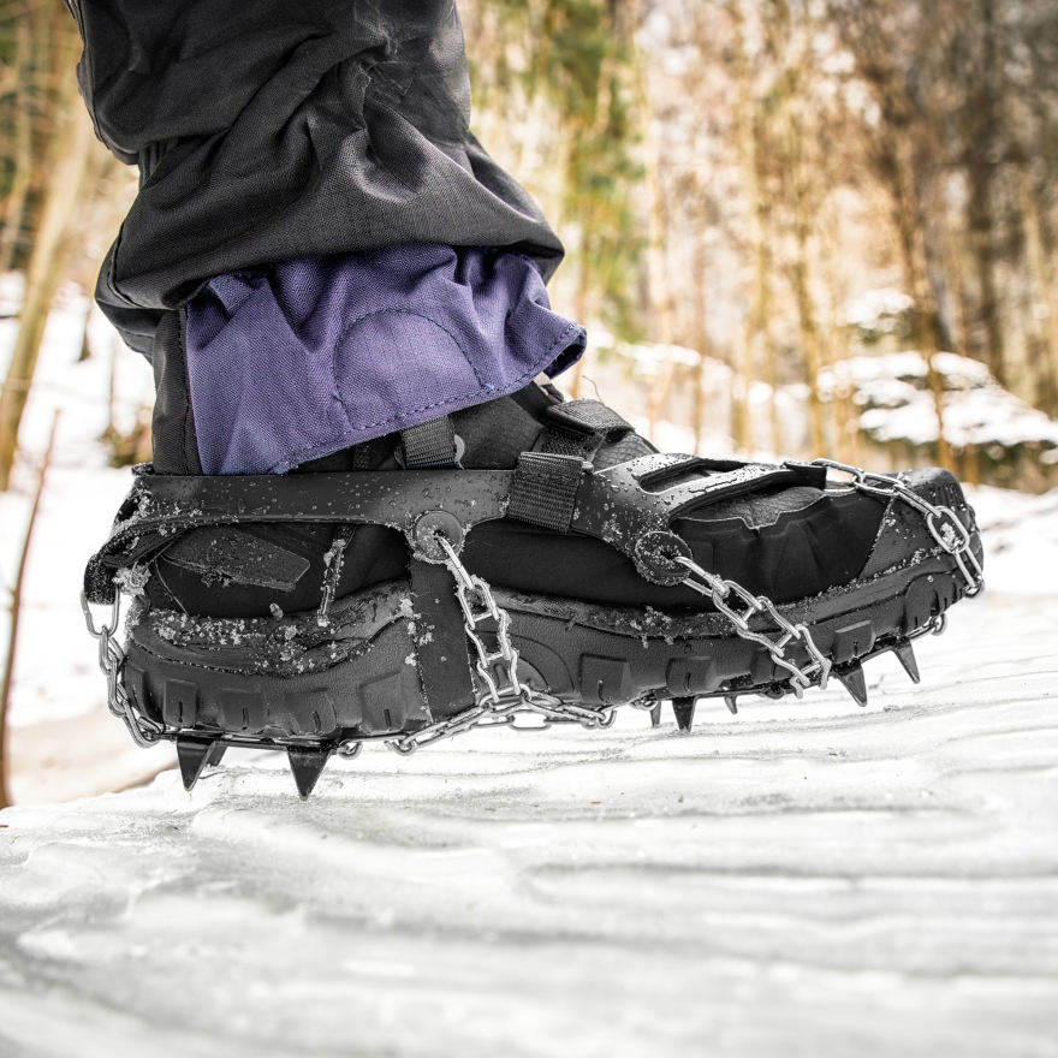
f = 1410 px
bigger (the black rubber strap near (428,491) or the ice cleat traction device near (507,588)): The ice cleat traction device
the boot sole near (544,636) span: 27.8cm
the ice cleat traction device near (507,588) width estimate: 10.6cm
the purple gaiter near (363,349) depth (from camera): 46.6cm
